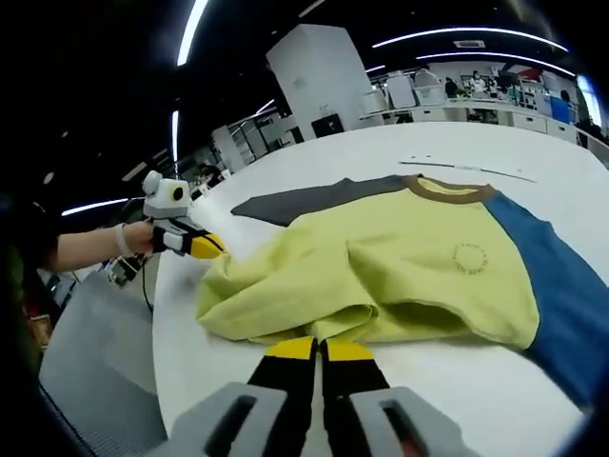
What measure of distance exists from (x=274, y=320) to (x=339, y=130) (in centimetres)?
276.8

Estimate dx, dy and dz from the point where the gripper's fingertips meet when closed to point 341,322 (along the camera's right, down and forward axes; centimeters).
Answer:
(0.5, -0.4, -0.5)

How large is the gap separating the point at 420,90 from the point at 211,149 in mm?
5295

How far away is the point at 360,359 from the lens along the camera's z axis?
79mm

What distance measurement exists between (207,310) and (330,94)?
2.922m

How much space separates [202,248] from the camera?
0.805 ft

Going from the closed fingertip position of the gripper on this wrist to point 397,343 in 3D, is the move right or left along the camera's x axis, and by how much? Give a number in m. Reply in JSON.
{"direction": "right", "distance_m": 0.043}

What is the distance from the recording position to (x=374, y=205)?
0.858 feet

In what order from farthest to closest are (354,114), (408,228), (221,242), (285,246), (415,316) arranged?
(354,114), (221,242), (285,246), (408,228), (415,316)

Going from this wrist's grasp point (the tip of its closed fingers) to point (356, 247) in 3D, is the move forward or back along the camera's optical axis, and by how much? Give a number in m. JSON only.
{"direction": "forward", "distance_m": 0.026}

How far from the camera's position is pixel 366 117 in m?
2.164

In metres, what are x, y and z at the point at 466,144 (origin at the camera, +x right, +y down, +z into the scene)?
(0.381, -0.248, 0.353)

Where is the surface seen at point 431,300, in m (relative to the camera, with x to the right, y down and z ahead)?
(0.073, 0.036, 0.108)

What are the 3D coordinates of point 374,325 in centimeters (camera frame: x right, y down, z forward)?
(4.1, 5.7, 12.6)

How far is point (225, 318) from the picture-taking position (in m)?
0.158

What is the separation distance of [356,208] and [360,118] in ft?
8.709

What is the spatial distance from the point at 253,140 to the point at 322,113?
11.371 feet

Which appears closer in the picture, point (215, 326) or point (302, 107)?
point (215, 326)

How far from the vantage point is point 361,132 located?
2.882 ft

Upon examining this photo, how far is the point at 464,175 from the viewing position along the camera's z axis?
24.4 centimetres

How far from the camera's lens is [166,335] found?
0.670ft

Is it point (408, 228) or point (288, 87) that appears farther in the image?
point (288, 87)

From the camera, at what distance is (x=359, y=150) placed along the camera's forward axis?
567 mm

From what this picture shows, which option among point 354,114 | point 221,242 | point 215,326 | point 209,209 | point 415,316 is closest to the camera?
point 415,316

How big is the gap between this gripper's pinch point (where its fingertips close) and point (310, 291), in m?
0.027

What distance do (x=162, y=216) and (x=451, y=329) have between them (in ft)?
1.240

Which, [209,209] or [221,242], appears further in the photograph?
[209,209]
